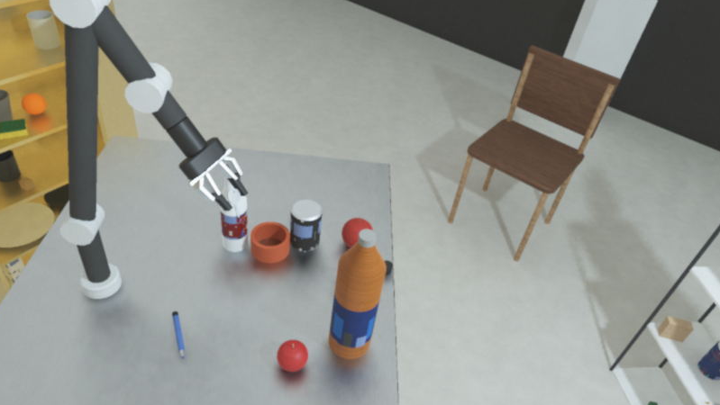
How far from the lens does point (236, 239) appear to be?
1250 mm

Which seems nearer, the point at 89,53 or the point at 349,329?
the point at 89,53

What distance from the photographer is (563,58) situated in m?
2.428

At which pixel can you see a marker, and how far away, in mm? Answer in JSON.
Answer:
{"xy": [178, 333], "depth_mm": 1072}

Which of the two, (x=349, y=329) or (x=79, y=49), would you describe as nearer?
(x=79, y=49)

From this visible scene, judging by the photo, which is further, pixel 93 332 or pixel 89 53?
pixel 93 332

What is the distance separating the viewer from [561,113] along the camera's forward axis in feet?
8.358

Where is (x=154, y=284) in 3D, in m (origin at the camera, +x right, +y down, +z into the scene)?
(-0.454, 0.182, 1.172)

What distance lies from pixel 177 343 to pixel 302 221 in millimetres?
374

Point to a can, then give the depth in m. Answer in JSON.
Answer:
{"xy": [305, 225], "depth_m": 1.242}

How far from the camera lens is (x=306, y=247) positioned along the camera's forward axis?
1289 millimetres

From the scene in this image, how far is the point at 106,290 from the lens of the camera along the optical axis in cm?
111.7

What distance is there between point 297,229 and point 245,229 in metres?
0.123

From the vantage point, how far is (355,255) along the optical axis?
0.933m

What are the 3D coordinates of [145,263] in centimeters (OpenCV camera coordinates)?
(-49.2, 13.9, 121.6)

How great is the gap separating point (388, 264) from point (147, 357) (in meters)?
0.562

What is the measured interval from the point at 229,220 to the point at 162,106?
375 millimetres

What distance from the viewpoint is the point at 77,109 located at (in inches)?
33.25

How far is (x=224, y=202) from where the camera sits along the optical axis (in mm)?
978

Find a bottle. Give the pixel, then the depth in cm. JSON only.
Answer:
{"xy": [234, 224], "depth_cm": 121.8}
